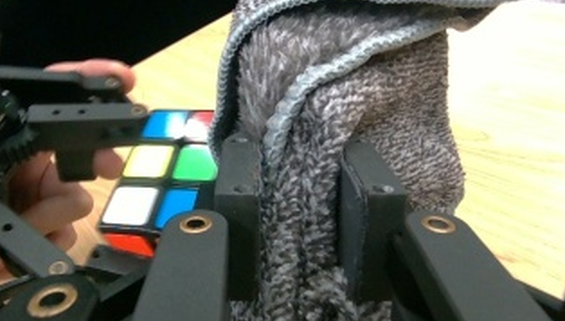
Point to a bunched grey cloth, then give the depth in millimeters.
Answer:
(358, 76), 89 millimeters

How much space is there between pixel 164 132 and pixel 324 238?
0.275 ft

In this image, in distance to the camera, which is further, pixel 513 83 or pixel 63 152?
pixel 513 83

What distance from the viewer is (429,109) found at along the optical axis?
10.5 centimetres

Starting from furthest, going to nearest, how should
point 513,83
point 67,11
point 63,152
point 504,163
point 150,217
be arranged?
point 67,11 > point 513,83 > point 504,163 > point 63,152 > point 150,217

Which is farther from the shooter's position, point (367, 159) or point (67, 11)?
point (67, 11)

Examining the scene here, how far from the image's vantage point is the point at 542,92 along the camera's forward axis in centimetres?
32.0

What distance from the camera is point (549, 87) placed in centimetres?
32.4

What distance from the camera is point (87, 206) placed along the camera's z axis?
20.6cm

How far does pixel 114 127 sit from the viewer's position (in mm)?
167

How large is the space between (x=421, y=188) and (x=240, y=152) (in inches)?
2.11

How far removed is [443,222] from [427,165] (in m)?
0.038

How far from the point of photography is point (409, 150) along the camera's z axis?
0.105m

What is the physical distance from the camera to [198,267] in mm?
59

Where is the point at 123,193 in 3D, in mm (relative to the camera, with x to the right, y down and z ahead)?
(-53, 11, 129)

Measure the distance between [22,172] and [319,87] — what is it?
6.68 inches

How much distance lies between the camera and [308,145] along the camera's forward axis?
88 millimetres

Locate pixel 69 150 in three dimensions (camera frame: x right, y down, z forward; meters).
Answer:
(-0.095, -0.004, 0.168)
